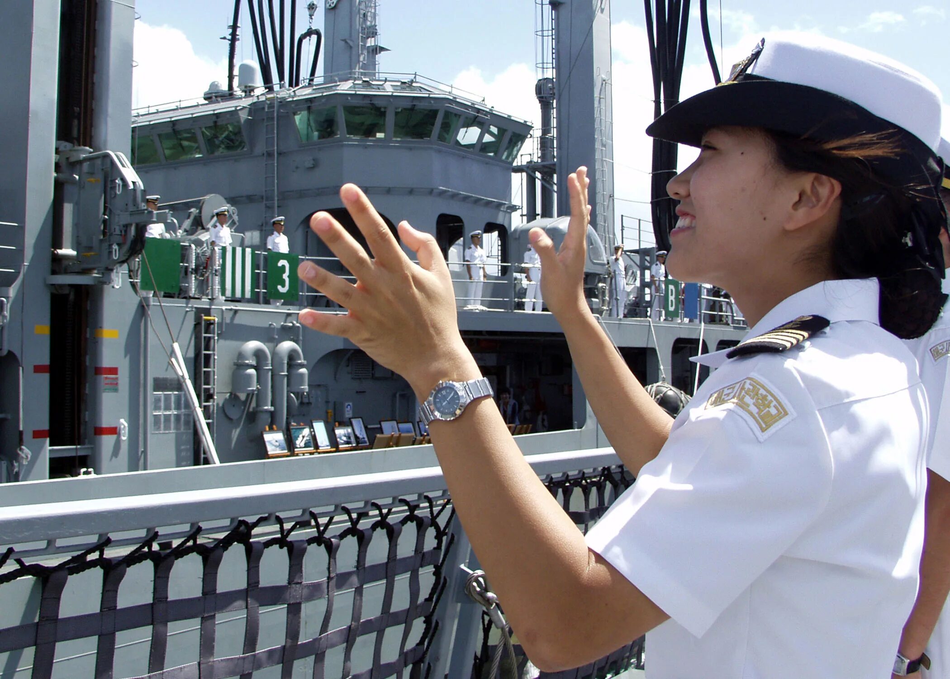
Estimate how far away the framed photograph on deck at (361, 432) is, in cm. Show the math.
Endpoints: (355, 417), (364, 447)
Actual size ~ 39.5 cm
Apparent size = sqrt((364 - 355)**2 + (447 - 417)**2) = 31 px
Focal length ~ 800 px
Distance = focal length * actual size / apparent size = 800 * 39.5 / 31 = 1019.4 cm
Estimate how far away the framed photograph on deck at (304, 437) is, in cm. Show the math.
Endpoints: (302, 424), (302, 454)
Actual size ~ 35.0 cm
Apparent size = 454 - 424 = 30 px
Distance = focal length * actual size / apparent size = 800 * 35.0 / 30 = 933.3 cm
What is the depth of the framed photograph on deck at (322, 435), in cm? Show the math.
Endpoints: (318, 419), (326, 451)
Actual size ~ 38.9 cm
Apparent size = sqrt((326 - 318)**2 + (451 - 419)**2) = 33 px
Distance = focal length * actual size / apparent size = 800 * 38.9 / 33 = 943.0 cm
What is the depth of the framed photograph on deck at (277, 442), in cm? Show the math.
Endpoints: (263, 432), (289, 454)
Actual size ~ 37.9 cm
Apparent size = sqrt((289 - 263)**2 + (454 - 432)**2) = 34 px
Distance = focal length * actual size / apparent size = 800 * 37.9 / 34 = 891.8 cm
